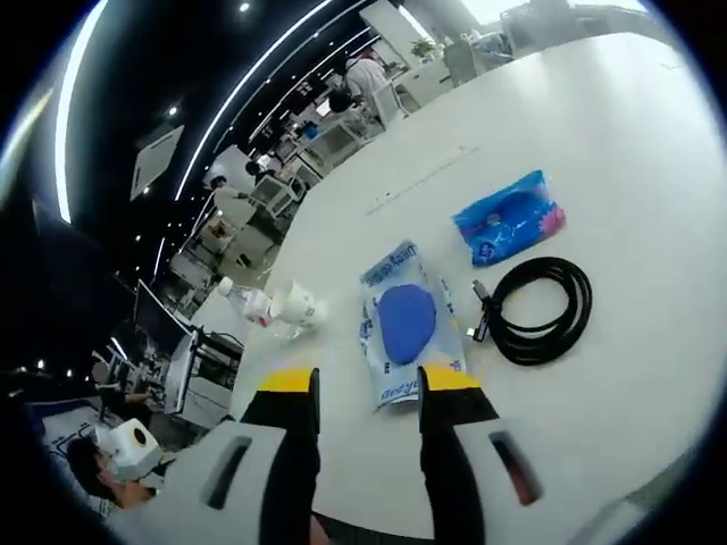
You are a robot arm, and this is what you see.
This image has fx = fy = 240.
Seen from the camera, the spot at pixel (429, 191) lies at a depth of 42.5 cm.
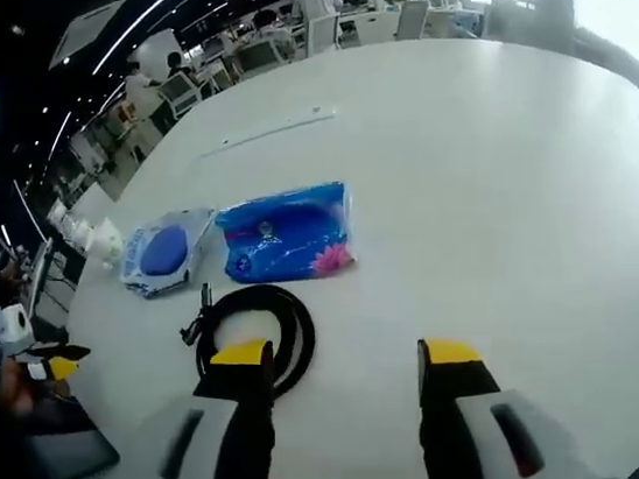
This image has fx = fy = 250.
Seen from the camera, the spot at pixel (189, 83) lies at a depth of 210.1 cm.
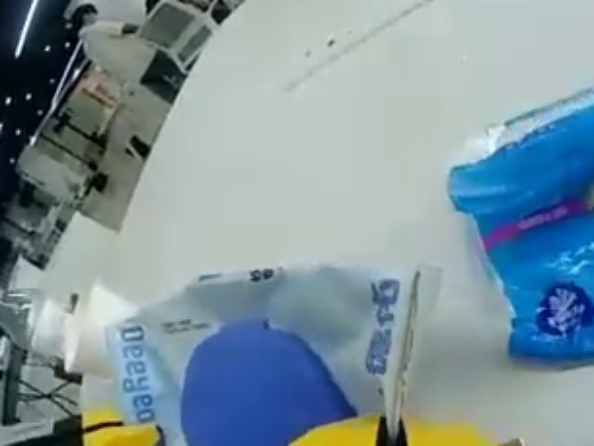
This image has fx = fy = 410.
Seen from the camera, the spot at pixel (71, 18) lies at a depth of 315.0 cm.
